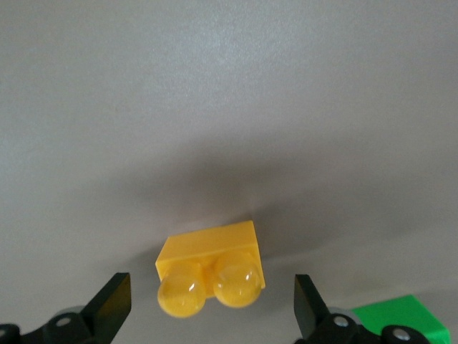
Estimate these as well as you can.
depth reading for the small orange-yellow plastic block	16 centimeters
